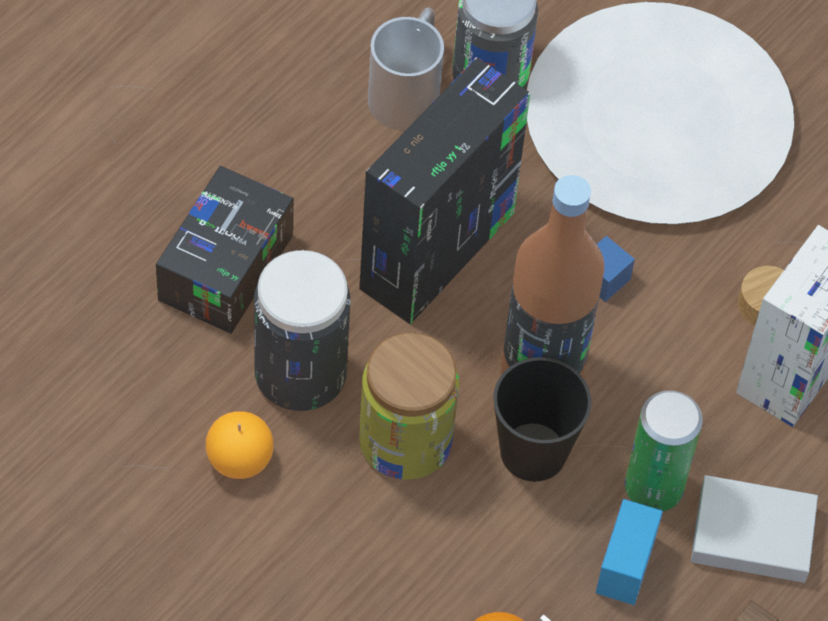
**Question:** What's the z-distance of the box near column 224, row 249 from the camera, in metres?
**Answer:** 2.58 metres

**Question:** What's the z-distance of the spot at column 524, row 73 from the camera, in metres?
**Answer:** 2.73 metres

**Question:** What's the z-distance of the mug near column 404, row 69 from the camera, in metres?
**Answer:** 2.76 metres

